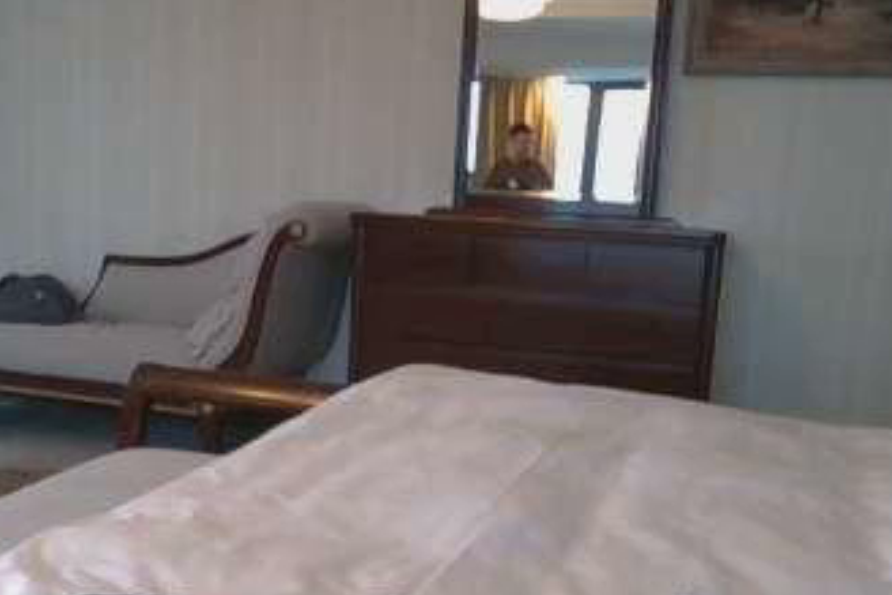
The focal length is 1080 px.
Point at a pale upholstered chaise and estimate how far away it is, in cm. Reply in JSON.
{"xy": [248, 302], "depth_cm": 319.9}
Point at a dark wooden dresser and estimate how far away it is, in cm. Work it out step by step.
Location: (605, 302)
Endpoints: (356, 291), (717, 312)
Size in the image = sqrt((717 - 356)**2 + (312 - 291)**2) = 362 px
Physical size ~ 107.1 cm
Depth = focal length * physical size / size in the image = 1080 * 107.1 / 362 = 319.5 cm
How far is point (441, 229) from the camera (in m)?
3.229
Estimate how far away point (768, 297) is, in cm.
337.7
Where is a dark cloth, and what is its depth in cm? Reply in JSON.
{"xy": [25, 297], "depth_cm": 385.6}
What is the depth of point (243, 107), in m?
3.803
